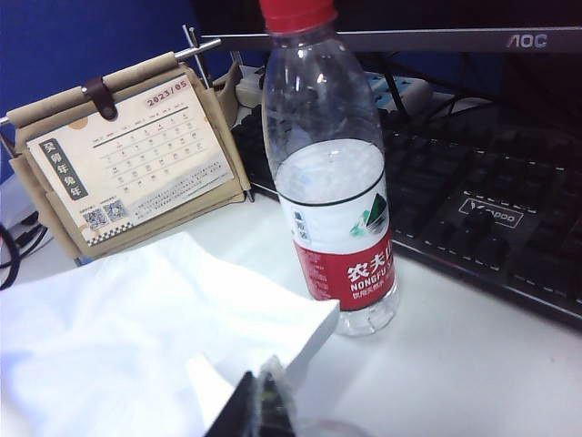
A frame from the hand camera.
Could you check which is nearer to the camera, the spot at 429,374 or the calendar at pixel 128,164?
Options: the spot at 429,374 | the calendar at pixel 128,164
the spot at 429,374
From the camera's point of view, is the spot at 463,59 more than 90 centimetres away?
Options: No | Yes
No
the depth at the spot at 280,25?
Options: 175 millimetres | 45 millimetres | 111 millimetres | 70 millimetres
175 millimetres
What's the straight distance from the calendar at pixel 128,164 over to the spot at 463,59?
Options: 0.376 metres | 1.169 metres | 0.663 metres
0.376 metres
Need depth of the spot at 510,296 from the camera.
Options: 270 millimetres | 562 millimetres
270 millimetres
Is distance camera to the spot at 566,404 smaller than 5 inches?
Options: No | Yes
No
